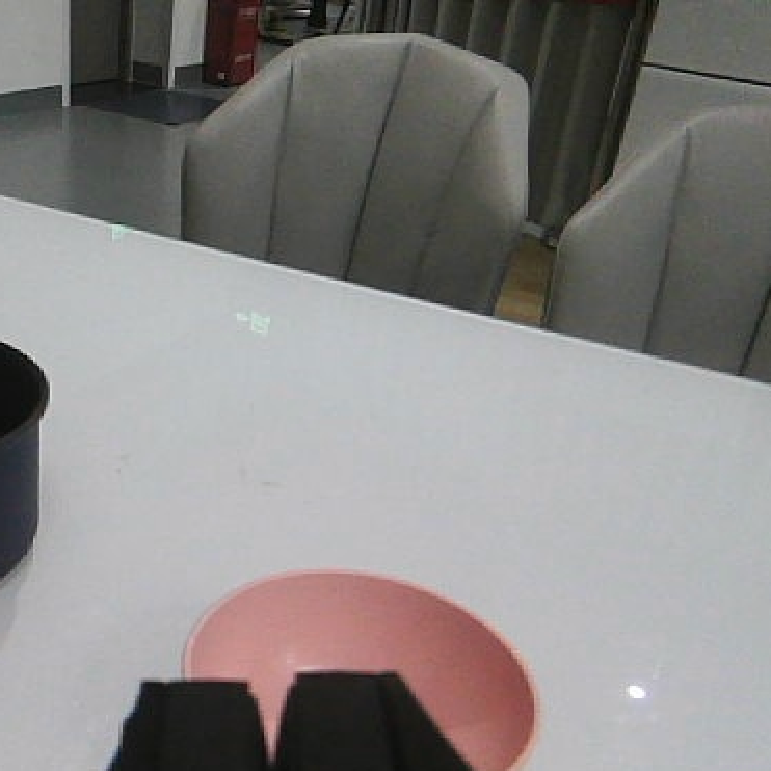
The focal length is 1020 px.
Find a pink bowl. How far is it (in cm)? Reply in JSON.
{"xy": [298, 622], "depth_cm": 44.3}
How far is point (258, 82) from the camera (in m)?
1.411
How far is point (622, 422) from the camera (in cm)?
75.3
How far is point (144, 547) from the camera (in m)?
0.552
